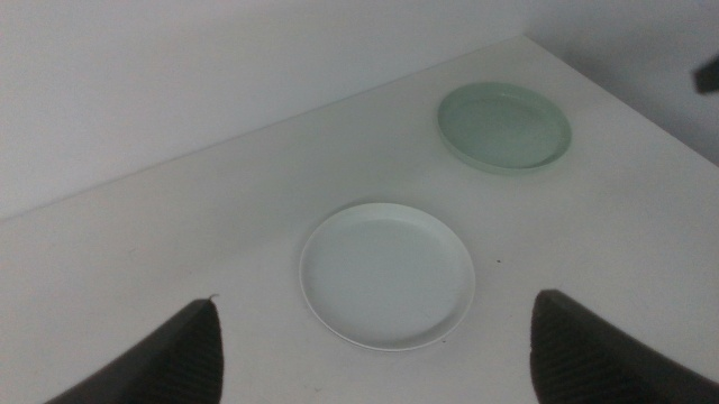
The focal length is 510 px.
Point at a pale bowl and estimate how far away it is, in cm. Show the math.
Position in the image: (384, 275)
Endpoints: (299, 277), (474, 277)
Apparent size = 474 - 299 = 175 px
Real size ≈ 18.9 cm
Distance = focal length * real size / apparent size = 510 * 18.9 / 175 = 55.1 cm
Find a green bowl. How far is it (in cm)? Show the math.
Position in the image: (504, 126)
Endpoints: (439, 126), (569, 126)
Apparent size = 569 - 439 = 130 px
Real size ≈ 18.0 cm
Distance = focal length * real size / apparent size = 510 * 18.0 / 130 = 70.6 cm
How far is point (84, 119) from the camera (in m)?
0.565
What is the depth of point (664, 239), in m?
0.602
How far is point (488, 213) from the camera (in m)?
0.621
